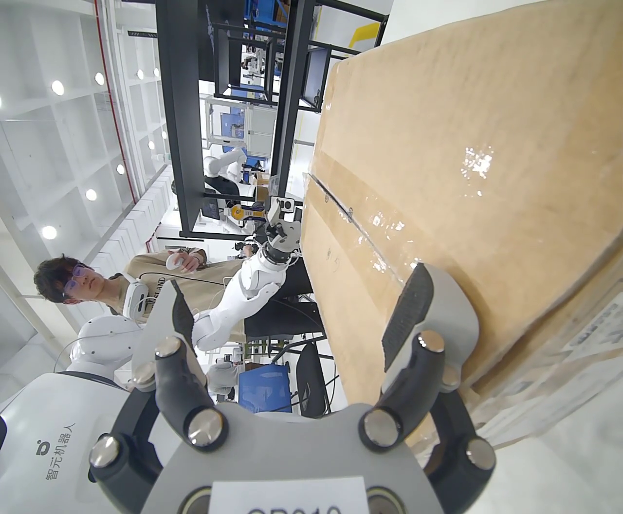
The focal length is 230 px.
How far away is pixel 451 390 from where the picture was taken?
0.234 feet

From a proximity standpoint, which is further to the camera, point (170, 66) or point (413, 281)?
point (170, 66)

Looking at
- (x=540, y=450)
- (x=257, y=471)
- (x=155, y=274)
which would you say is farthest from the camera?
(x=155, y=274)

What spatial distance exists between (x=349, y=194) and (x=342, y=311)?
10.3 cm

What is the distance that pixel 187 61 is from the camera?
0.652 metres

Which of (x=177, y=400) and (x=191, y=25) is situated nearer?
(x=177, y=400)

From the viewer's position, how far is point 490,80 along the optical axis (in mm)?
79

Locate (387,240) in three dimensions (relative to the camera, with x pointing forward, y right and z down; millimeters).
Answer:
(144, 50, -8)

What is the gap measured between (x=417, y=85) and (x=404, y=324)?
0.404ft

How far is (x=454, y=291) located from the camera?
0.081m

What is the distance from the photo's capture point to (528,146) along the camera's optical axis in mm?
69

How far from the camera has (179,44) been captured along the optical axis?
586mm

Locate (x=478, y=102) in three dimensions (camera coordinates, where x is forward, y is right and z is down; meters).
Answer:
(0.085, 0.067, -0.059)

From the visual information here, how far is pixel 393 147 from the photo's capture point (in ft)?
0.460

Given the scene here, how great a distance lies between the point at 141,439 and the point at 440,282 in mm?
106

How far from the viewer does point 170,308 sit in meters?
0.093

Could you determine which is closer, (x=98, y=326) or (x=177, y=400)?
(x=177, y=400)

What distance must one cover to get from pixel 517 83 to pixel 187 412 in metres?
0.142

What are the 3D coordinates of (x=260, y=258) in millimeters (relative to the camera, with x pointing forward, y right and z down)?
(537, -104, 11)

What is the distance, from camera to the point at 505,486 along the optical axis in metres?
0.201

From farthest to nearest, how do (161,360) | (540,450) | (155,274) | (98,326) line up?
1. (155,274)
2. (98,326)
3. (540,450)
4. (161,360)

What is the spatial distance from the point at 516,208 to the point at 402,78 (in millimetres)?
107

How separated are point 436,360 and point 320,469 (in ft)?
0.136
